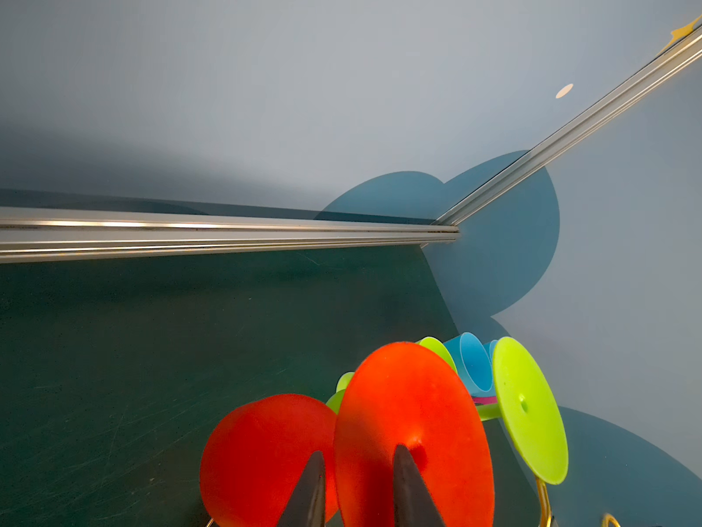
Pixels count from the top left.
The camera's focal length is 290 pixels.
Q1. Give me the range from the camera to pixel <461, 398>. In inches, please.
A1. 4.7in

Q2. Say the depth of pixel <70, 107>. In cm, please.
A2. 21.8cm

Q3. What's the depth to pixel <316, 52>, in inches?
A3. 10.1in

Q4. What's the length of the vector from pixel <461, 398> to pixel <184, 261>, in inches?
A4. 14.5in

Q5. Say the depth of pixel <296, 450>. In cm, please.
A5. 16.6cm

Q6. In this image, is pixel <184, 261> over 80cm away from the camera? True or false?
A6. false

